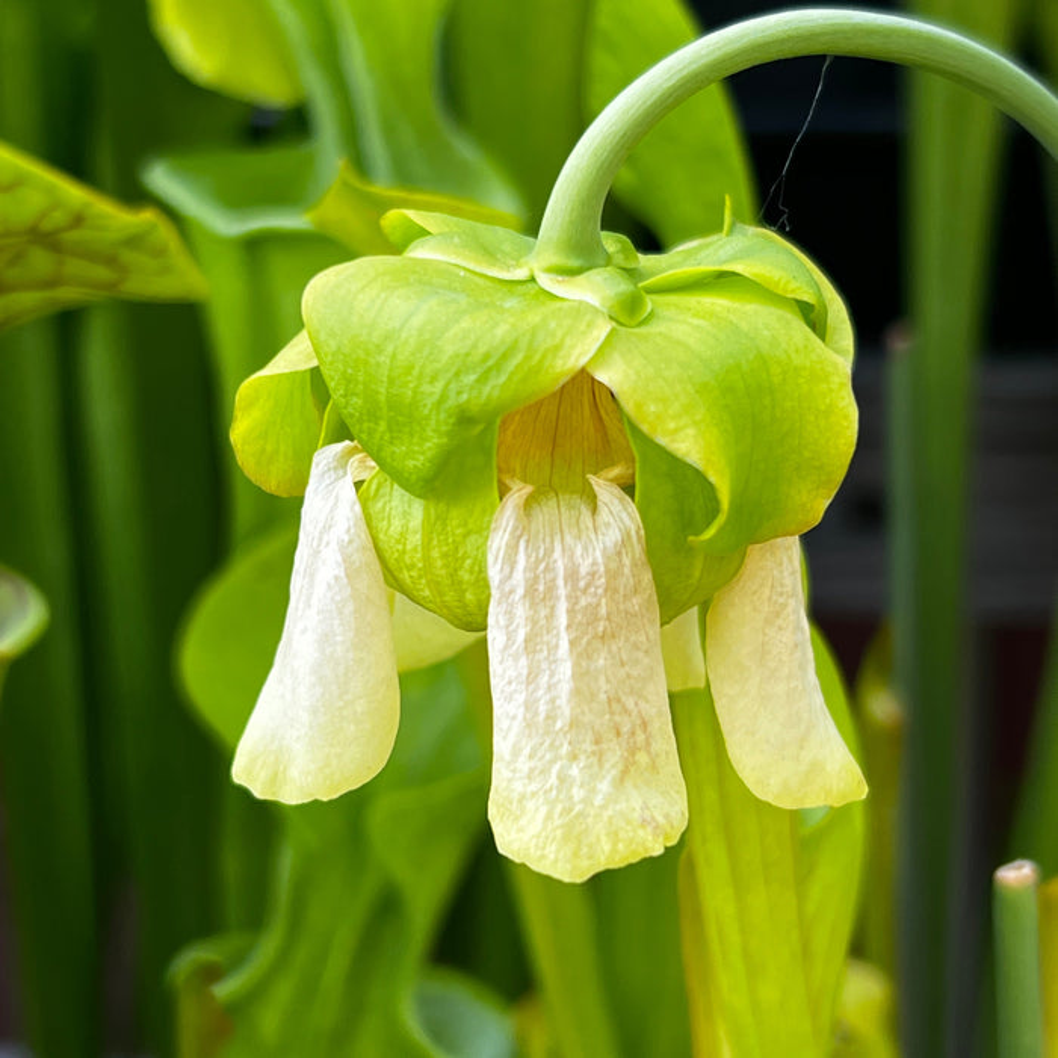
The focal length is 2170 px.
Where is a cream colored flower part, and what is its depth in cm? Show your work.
Location: (579, 686)
Endpoints: (561, 493), (591, 874)
Span in pixels = √((591 - 561)² + (874 - 493)²) = 382 px
Physical span ≈ 3.1 cm
Distance from the camera = focal length · physical span / span in pixels = 2170 · 3.1 / 382 = 17.6 cm
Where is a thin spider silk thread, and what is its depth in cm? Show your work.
Location: (789, 160)
Endpoints: (770, 227), (829, 55)
Span in pixels = √((829 - 770)² + (227 - 55)²) = 182 px
Physical span ≈ 1.9 cm
Distance from the camera = focal length · physical span / span in pixels = 2170 · 1.9 / 182 = 22.7 cm
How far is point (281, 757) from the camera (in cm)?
19.0
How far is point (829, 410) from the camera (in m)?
0.179
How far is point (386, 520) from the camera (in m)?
0.186
